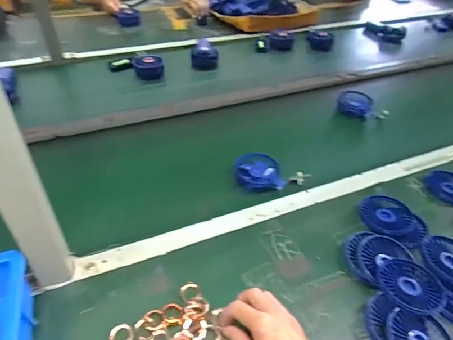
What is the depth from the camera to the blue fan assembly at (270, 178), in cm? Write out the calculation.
Edges: (234, 174), (311, 174)
True span across the line of sight ≈ 15.3 cm
Span in pixels = 311 - 234 = 77 px
Focal length ≈ 340 px
Depth = focal length × true span / span in pixels = 340 × 15.3 / 77 = 67.6 cm
